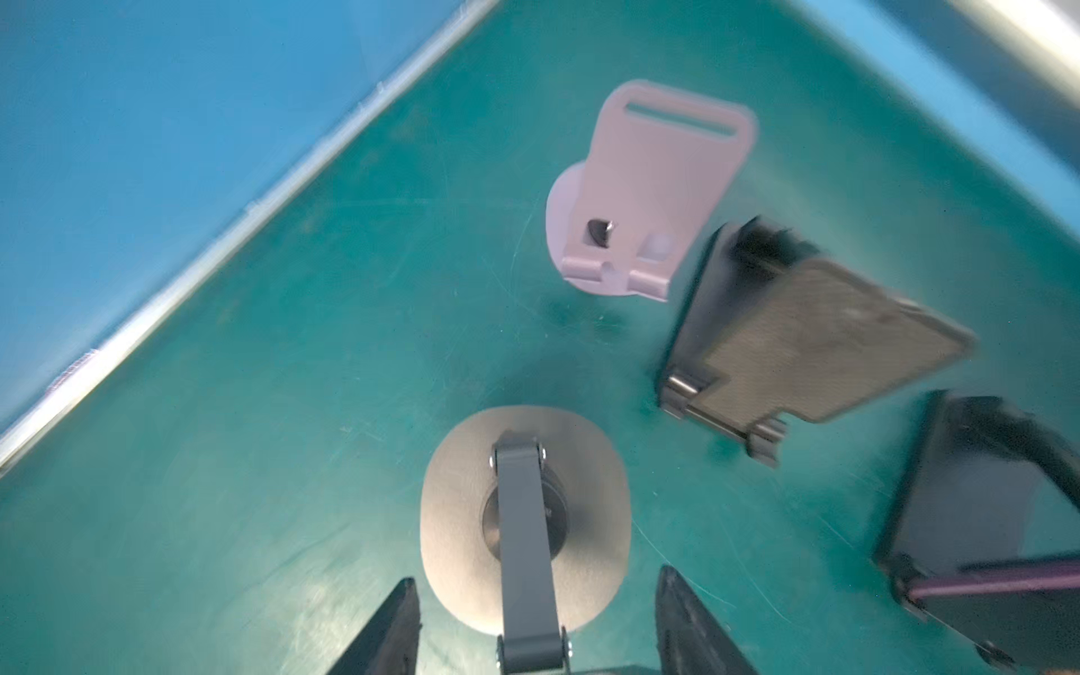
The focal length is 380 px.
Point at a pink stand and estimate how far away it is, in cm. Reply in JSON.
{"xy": [648, 187], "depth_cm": 15.6}
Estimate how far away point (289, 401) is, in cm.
20.2
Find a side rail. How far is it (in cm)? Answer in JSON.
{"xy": [240, 232], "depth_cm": 21.3}
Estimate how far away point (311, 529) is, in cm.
19.4
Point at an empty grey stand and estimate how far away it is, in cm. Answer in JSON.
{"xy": [456, 513], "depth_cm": 14.4}
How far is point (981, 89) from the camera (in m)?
0.244
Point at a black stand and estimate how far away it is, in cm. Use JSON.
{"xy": [819, 333], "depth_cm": 14.3}
